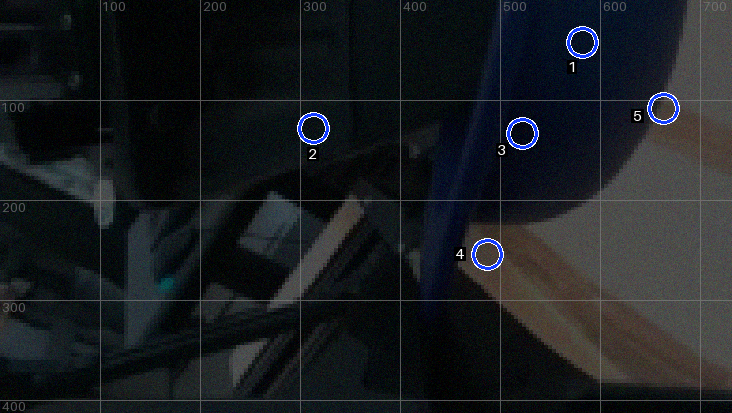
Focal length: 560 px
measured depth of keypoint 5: 40 cm
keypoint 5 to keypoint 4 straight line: 17 cm
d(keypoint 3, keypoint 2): 4 cm
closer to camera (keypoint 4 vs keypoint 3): Keypoint 3
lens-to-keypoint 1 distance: 8 cm
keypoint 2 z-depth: 11 cm
